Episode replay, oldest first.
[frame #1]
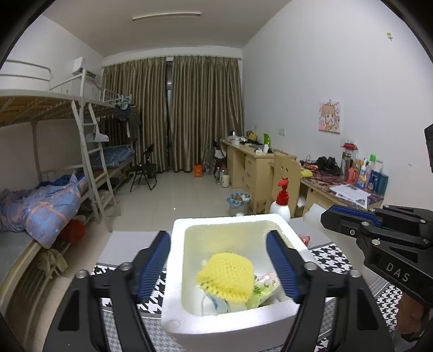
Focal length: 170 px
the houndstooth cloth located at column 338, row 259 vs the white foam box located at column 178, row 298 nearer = white foam box
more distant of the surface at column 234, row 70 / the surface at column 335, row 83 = surface at column 234, row 70
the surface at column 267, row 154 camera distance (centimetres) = 180.7
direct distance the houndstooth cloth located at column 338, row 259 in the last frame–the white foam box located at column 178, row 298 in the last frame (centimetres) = 43.6
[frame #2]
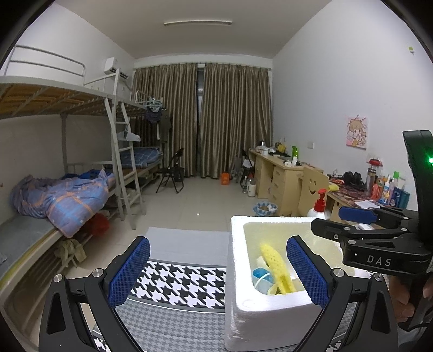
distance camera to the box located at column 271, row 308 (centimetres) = 11.3
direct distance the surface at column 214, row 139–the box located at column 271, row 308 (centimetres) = 371.1
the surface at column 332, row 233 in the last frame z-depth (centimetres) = 12.8
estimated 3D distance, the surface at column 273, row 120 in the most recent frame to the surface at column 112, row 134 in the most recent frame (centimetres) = 329.2
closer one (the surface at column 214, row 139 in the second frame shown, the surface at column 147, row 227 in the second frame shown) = surface at column 147, row 227 in the second frame shown
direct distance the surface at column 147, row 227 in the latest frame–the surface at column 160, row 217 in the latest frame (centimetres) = 28.2
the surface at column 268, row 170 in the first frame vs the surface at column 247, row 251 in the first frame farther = surface at column 268, row 170 in the first frame
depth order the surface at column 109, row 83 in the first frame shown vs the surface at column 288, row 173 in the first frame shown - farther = surface at column 109, row 83 in the first frame shown
